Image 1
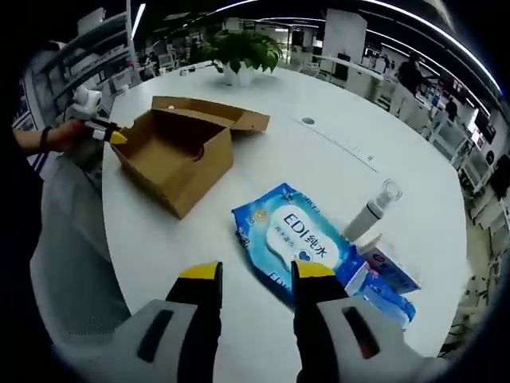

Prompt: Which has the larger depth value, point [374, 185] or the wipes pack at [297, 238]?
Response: point [374, 185]

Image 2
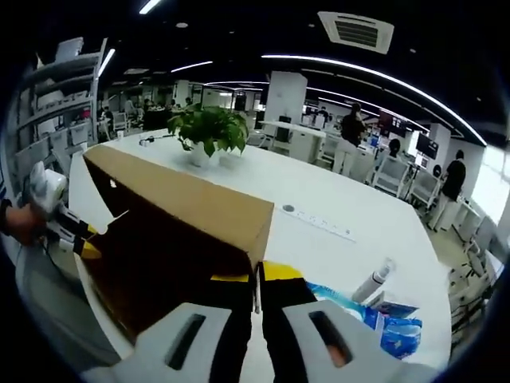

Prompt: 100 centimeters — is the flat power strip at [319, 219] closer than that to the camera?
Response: yep

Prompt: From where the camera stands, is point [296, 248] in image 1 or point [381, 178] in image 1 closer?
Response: point [296, 248] in image 1

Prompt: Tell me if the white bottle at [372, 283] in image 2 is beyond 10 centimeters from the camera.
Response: yep

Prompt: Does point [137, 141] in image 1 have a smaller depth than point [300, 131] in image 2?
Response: yep

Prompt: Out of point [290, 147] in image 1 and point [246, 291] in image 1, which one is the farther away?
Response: point [290, 147] in image 1

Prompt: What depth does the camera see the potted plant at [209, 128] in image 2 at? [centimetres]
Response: approximately 62.1 centimeters

